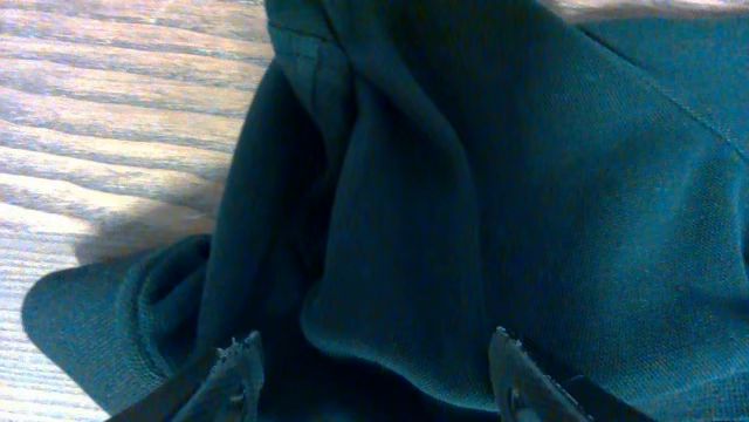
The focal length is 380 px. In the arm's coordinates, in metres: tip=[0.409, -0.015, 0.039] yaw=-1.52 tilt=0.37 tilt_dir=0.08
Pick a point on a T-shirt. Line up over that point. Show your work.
T-shirt: at (487, 182)
Where the gripper would land: (375, 324)
Gap right in the image ≈ 0.038 m
Gap up in the image ≈ 0.040 m
Image right, in the arm's axes = (cos(yaw), sin(yaw)) = (cos(-1.52), sin(-1.52)) = (0.051, -0.999)
Image up, in the arm's axes = (-sin(yaw), cos(yaw)) = (0.999, 0.051)
Move = gap right × image right + gap up × image up = 0.038 × (0.051, -0.999) + 0.040 × (0.999, 0.051) = (0.042, -0.036) m
New position = tip + move = (0.409, -0.015) + (0.042, -0.036) = (0.451, -0.051) m
Length of the move = √(0.042² + (-0.036)²) = 0.055 m
Lined up before moving (within 0.02 m)? 0.055 ≥ 0.02, so no
